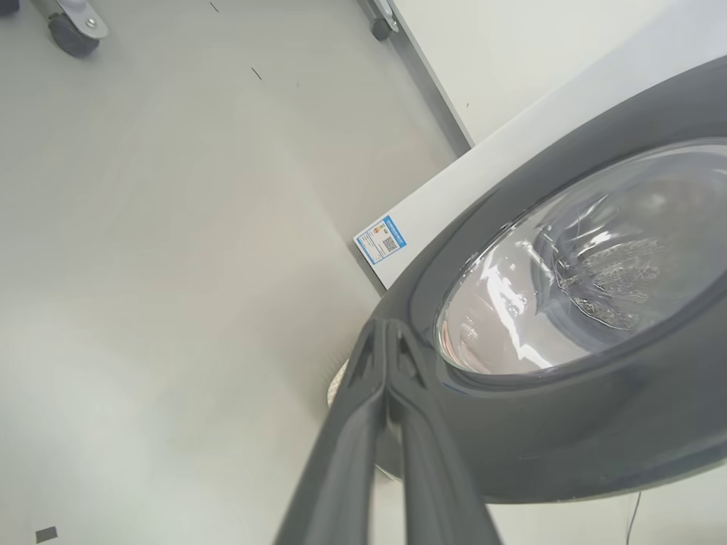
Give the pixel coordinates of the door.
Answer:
(654, 424)

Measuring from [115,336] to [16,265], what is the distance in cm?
12.9

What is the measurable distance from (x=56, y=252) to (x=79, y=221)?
0.047 m

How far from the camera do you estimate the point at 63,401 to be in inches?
16.20

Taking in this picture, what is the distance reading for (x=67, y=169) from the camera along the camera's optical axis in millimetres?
463

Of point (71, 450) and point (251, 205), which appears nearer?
point (71, 450)

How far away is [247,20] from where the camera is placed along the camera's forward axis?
2.309 feet

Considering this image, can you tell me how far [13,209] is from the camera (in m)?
0.419

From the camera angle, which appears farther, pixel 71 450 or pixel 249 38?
pixel 249 38

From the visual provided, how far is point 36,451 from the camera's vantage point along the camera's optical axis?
38.8cm

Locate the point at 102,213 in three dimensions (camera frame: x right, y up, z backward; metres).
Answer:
(-0.334, 0.077, -0.480)

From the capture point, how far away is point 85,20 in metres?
0.508

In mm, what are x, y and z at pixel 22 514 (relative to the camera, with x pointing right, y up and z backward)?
(-343, -244, -368)

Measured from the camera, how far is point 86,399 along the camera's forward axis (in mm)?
426

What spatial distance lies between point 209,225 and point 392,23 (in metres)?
0.817

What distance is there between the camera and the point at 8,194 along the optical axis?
1.374ft

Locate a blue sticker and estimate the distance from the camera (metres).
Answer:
(381, 240), 0.671 metres

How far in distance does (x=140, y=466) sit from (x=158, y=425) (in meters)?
0.048

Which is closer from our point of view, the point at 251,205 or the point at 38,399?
the point at 38,399
